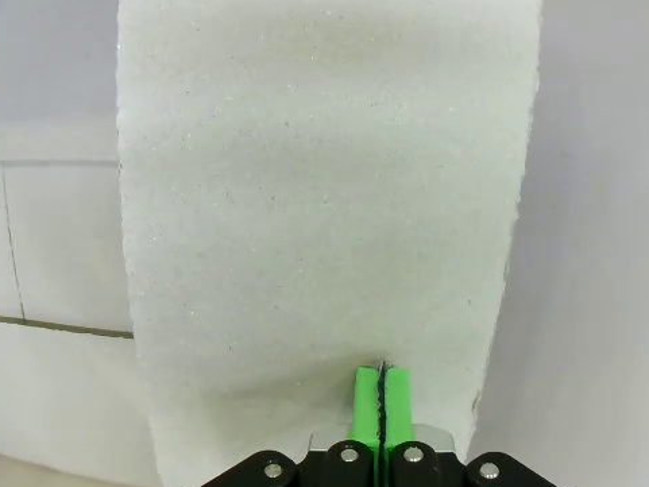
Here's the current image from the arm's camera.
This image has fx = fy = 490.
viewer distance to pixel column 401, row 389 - 124 millimetres
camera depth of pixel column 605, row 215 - 221 millimetres
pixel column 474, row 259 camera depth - 125 millimetres
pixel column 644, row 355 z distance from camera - 245 millimetres
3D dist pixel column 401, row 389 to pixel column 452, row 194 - 52 millimetres
